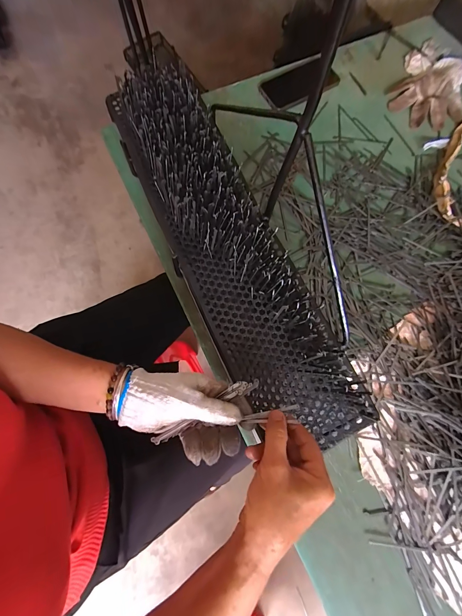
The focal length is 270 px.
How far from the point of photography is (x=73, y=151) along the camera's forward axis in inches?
51.22

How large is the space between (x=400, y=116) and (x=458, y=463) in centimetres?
65.0

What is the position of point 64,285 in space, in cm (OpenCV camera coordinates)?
(-65.1, -8.6, 107.2)

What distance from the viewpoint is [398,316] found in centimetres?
46.2

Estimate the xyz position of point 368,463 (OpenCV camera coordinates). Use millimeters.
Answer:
(199, 225, 398)

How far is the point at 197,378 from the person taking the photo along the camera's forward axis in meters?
0.309

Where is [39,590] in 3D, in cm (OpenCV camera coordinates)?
(-14.1, 20.8, 20.2)

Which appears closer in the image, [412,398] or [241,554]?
[241,554]

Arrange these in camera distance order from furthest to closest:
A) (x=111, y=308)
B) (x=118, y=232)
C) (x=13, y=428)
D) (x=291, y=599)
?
(x=118, y=232)
(x=291, y=599)
(x=111, y=308)
(x=13, y=428)

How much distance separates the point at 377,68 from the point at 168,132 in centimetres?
54.2

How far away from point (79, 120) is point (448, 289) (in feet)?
5.210

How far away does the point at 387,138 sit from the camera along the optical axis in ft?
1.839

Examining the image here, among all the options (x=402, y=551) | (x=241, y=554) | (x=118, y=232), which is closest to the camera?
(x=241, y=554)

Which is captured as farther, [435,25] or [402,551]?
[435,25]

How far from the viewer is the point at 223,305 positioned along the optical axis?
369 millimetres

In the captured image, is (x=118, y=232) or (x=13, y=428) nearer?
(x=13, y=428)

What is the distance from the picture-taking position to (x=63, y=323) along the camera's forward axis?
0.495 metres

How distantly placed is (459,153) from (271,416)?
0.646m

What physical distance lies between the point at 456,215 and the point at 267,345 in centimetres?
44.0

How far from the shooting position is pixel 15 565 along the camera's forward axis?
7.76 inches

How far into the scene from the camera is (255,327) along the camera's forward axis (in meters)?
0.363

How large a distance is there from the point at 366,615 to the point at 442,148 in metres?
0.784

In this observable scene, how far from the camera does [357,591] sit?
0.361m
